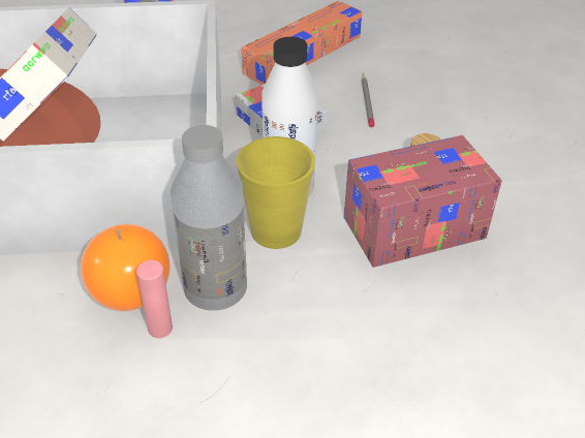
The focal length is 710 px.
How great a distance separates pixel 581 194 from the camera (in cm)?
73.3

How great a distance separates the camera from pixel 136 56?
810mm

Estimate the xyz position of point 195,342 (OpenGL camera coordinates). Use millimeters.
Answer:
(-80, -102, -594)

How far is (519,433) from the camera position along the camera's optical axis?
21.26 inches

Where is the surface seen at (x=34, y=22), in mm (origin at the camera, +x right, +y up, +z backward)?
(-283, 216, -770)

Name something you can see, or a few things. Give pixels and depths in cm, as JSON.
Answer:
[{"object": "bottle", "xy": [209, 222], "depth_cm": 54.6}, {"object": "box", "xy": [312, 28], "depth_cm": 89.8}, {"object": "pencil", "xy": [367, 101], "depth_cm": 83.8}]

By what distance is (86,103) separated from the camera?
76.5cm

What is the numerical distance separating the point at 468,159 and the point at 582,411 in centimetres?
23.2

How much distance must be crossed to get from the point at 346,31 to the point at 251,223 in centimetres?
38.4

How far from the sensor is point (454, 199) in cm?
63.0

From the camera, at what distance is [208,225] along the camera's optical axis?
0.55 metres

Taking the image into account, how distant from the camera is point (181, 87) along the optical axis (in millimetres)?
845

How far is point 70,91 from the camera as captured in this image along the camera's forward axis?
779 mm
